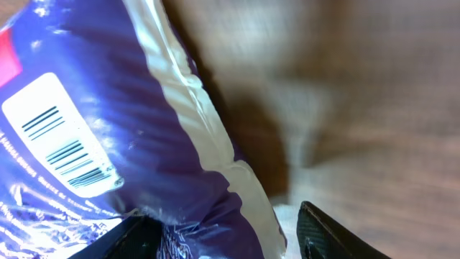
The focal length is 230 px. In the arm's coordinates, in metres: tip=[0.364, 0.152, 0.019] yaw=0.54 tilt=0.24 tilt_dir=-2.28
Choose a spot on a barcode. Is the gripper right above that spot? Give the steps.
Barcode: at (50, 126)
Spot straight below the gripper: (227, 213)
Offset right in the image ≈ -0.057 m
Offset up in the image ≈ 0.040 m
Image right, in the arm's axes = (cos(yaw), sin(yaw)) = (cos(0.54), sin(0.54)) = (0.858, 0.514)
Image up, in the arm's axes = (-sin(yaw), cos(yaw)) = (-0.514, 0.858)
Move = offset right * image right + offset up * image up = -0.057 * (0.858, 0.514) + 0.040 * (-0.514, 0.858) = (-0.069, 0.005) m
Target = tip + move = (0.364, 0.152) + (-0.069, 0.005) = (0.295, 0.157) m
Length of the move = sqrt((-0.069)^2 + 0.005^2) = 0.069 m
Lined up (within 0.02 m)? 0.069 >= 0.02, so no
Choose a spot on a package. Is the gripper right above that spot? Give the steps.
Package: at (117, 148)
Spot straight below the gripper: (227, 213)
Offset right in the image ≈ -0.035 m
Offset up in the image ≈ 0.033 m
Image right, in the arm's axes = (cos(yaw), sin(yaw)) = (cos(0.54), sin(0.54)) = (0.858, 0.514)
Image up, in the arm's axes = (-sin(yaw), cos(yaw)) = (-0.514, 0.858)
Move = offset right * image right + offset up * image up = -0.035 * (0.858, 0.514) + 0.033 * (-0.514, 0.858) = (-0.047, 0.010) m
Target = tip + move = (0.364, 0.152) + (-0.047, 0.010) = (0.317, 0.162) m
Length of the move = sqrt((-0.047)^2 + 0.010^2) = 0.048 m
Lined up (within 0.02 m)? 0.048 >= 0.02, so no
